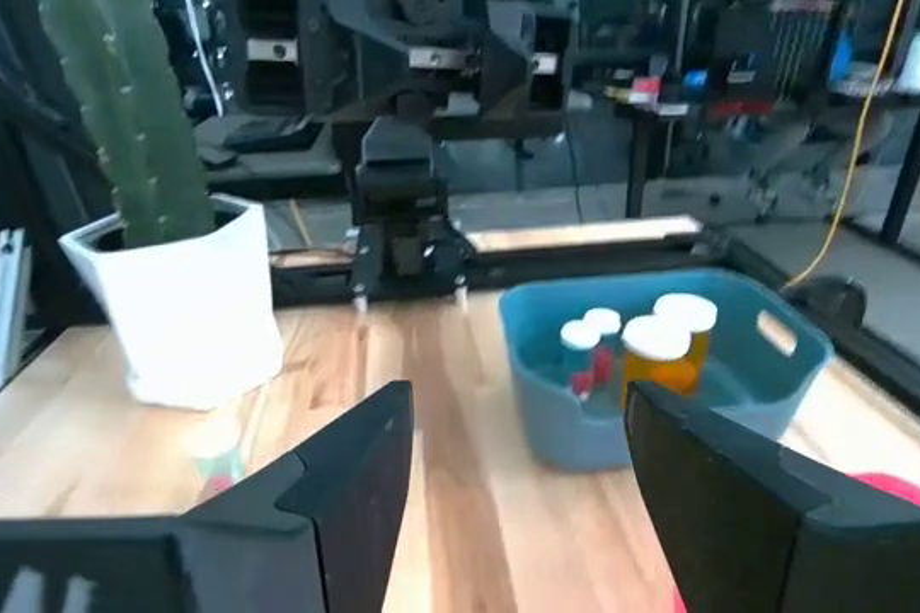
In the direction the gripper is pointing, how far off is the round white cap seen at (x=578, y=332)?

roughly 28.0 cm

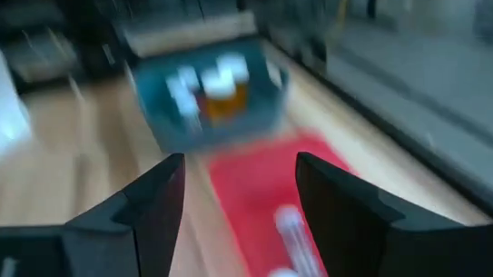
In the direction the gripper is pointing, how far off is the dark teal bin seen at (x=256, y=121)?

roughly 27.4 cm

